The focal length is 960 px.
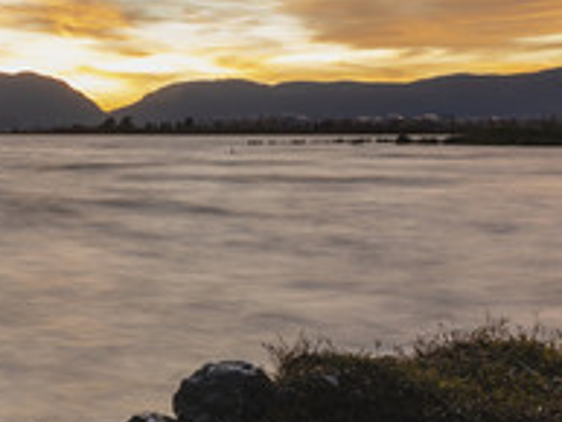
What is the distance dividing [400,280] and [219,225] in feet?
34.8

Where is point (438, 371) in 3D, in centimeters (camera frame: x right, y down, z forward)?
(136, 147, 950)

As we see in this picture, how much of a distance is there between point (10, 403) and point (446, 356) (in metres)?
4.61

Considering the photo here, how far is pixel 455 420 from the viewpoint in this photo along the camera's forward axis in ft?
27.8

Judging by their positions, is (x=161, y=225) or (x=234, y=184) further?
(x=234, y=184)

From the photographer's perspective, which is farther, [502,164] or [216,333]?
[502,164]

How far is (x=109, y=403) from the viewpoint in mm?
10646

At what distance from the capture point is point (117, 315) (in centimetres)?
1554

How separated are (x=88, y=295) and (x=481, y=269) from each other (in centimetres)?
857

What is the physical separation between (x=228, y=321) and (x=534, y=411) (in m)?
7.42

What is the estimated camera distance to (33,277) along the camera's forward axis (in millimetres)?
18987

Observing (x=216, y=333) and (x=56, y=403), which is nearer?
(x=56, y=403)

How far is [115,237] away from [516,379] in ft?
59.0

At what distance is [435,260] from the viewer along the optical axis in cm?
2261

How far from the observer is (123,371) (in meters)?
12.1

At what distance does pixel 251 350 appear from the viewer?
13.5 meters

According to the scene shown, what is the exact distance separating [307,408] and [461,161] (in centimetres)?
7159

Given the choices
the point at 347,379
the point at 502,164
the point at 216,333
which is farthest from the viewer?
the point at 502,164

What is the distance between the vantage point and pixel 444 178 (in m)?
53.7

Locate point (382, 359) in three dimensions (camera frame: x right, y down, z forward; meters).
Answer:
(0.89, 1.40, 9.58)

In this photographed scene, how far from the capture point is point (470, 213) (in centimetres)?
3349

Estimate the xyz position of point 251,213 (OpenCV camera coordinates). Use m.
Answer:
(-1.11, 0.11, 33.23)

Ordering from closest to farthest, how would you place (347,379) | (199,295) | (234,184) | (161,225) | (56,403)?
(347,379)
(56,403)
(199,295)
(161,225)
(234,184)
